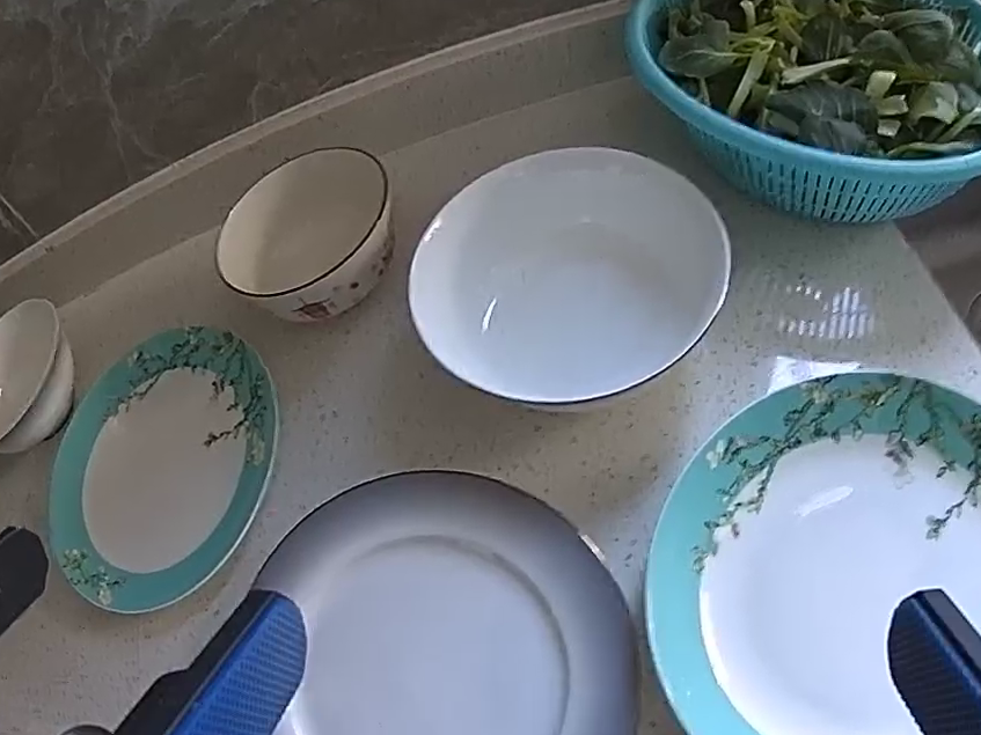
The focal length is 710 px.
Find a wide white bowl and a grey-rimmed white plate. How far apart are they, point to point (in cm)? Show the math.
Wide white bowl: pixel (570, 274), depth: about 40.4 cm
Grey-rimmed white plate: pixel (441, 680), depth: about 31.3 cm
Difference in the image plane: about 21.2 cm
Depth difference = 40.4 - 31.3 = 9.1 cm
Total distance = sqrt(difference in the image plane^2 + depth difference^2) = sqrt(21.2^2 + 9.1^2) = 23.1 cm
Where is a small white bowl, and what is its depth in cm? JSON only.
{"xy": [12, 379], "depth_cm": 40.0}
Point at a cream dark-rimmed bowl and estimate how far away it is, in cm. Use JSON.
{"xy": [306, 234], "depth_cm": 43.3}
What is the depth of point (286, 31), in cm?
38.9
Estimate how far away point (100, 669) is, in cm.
32.8
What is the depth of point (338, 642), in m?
0.324
